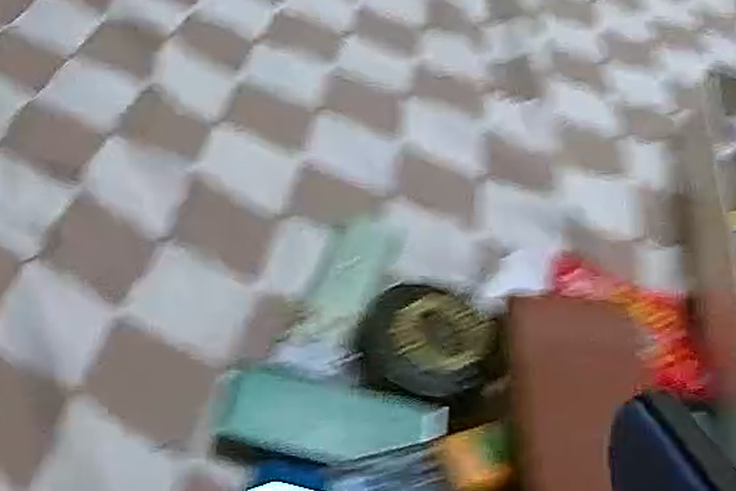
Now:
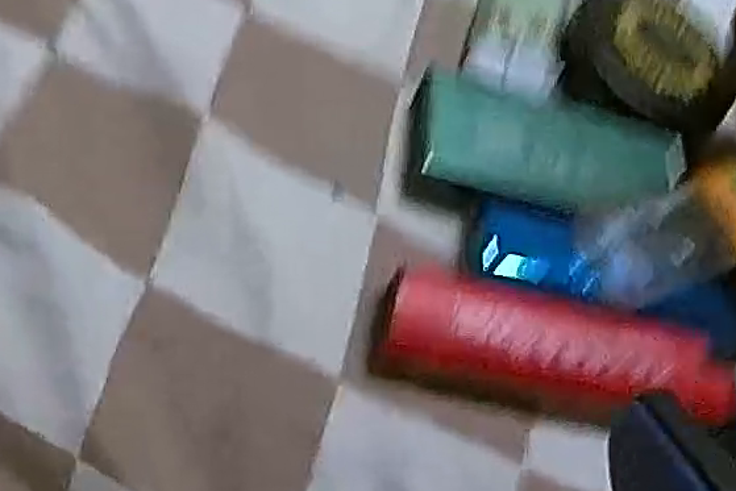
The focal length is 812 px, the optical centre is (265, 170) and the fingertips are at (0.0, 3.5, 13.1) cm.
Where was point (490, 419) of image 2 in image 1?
out of view
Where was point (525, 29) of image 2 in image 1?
[328, 325]
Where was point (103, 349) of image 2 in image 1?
out of view
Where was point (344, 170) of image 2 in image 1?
[166, 431]
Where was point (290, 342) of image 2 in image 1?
out of view
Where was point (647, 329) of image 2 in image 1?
out of view
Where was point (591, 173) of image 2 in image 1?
[349, 437]
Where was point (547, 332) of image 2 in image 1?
out of view
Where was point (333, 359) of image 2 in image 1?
out of view
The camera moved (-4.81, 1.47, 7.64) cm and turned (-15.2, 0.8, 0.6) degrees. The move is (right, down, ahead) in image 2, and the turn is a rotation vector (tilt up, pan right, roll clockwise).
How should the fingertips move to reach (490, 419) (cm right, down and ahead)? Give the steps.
Same point in image 1: out of view, so can't triangulate
Depth by eye: about 14.2 cm
Right of the camera: about 4.2 cm
Down from the camera: about 4.6 cm
From the fingertips = (right, down, depth) - fingertips = (4.2, 4.6, 14.2) - (0.0, 3.5, 13.1) = (4.2, 1.1, 1.1) cm
Between the fingers? maybe
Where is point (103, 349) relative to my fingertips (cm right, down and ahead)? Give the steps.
Same point in image 1: out of view, so can't triangulate
Depth by eye: about 13.9 cm
Right of the camera: about -2.9 cm
Down from the camera: about 3.2 cm
From the fingertips = (right, down, depth) - fingertips = (-2.9, 3.2, 13.9) - (0.0, 3.5, 13.1) = (-2.9, -0.3, 0.8) cm
Between the fingers? maybe
